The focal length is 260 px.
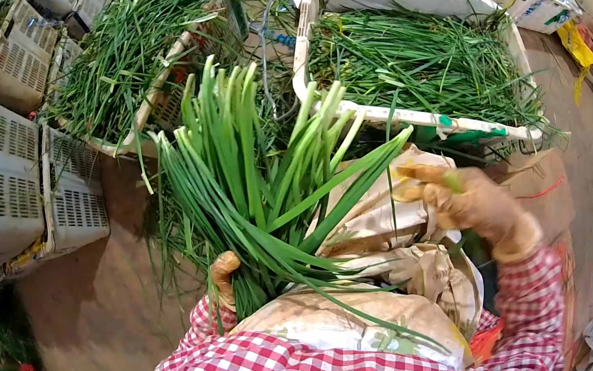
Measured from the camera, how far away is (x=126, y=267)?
841 mm

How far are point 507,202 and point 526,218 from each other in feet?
0.106

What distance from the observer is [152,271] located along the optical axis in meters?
0.828

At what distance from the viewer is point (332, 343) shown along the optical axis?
0.658ft

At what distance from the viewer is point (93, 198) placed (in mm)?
781

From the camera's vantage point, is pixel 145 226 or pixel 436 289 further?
pixel 145 226

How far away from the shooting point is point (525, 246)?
17.7 cm

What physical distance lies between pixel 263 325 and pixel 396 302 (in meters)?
0.144

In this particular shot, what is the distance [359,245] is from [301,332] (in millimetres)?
230

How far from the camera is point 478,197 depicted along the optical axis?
0.200 meters

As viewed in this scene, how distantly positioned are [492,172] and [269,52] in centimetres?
90.4

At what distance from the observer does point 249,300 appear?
0.296 m

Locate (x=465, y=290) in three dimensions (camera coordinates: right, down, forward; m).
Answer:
(0.337, 0.219, 0.400)

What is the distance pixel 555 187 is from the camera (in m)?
0.448

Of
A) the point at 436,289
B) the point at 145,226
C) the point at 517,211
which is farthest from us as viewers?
the point at 145,226

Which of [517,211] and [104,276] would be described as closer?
[517,211]

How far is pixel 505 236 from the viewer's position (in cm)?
19.1

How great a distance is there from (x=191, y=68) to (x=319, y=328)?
0.682 meters

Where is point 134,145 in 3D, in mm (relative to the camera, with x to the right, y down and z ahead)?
(-391, -90, 515)

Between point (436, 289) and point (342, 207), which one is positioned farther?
point (436, 289)

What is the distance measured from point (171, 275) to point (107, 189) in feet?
1.502

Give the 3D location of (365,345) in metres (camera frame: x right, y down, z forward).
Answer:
(0.060, 0.148, 0.194)

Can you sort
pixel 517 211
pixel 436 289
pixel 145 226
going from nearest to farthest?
pixel 517 211 → pixel 436 289 → pixel 145 226
